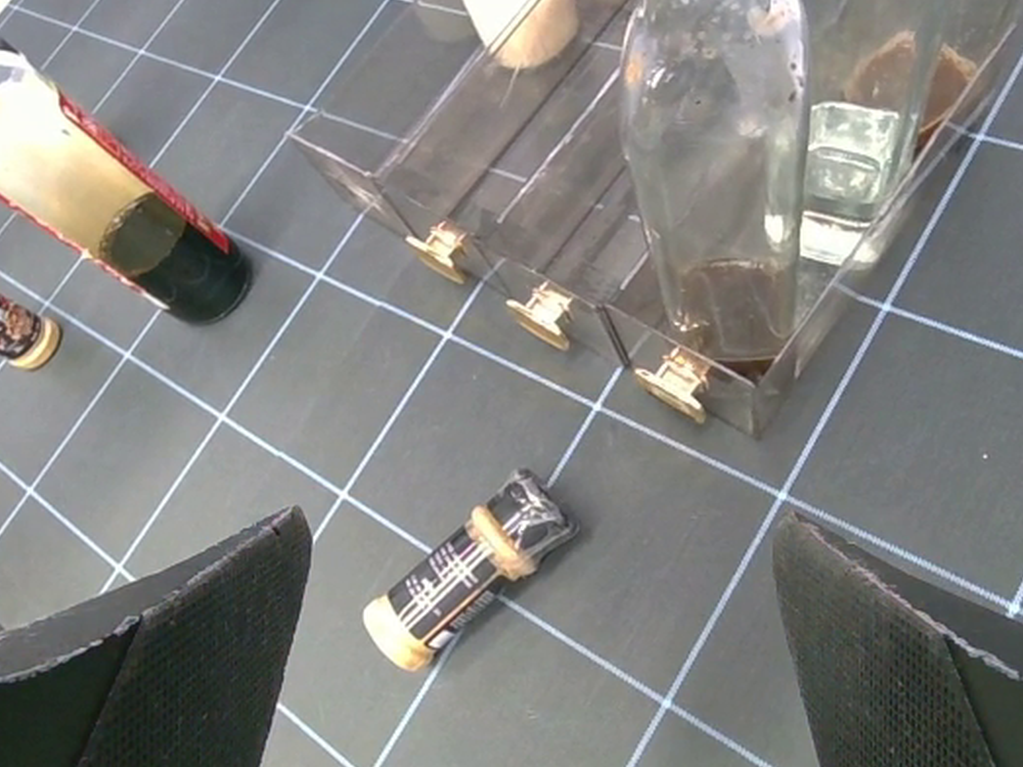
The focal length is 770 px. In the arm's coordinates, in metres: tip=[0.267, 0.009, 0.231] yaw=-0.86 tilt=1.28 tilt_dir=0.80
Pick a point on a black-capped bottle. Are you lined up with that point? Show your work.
Black-capped bottle: at (4, 128)
Going straight down, the gripper lands at: (678, 665)
Offset right in the image ≈ -0.283 m
Offset up in the image ≈ 0.232 m
Image right, in the arm's axes = (cos(yaw), sin(yaw)) = (cos(-0.86), sin(-0.86)) = (0.652, -0.758)
Image up, in the arm's axes = (-sin(yaw), cos(yaw)) = (0.758, 0.652)
Move = offset right × image right + offset up × image up = -0.283 × (0.652, -0.758) + 0.232 × (0.758, 0.652) = (-0.009, 0.366) m
Goal = tip + move = (0.267, 0.009) + (-0.009, 0.366) = (0.258, 0.375) m
Length of the move = √((-0.009)² + 0.366²) = 0.366 m
Lined up (within 0.02 m)? 0.366 ≥ 0.02, so no
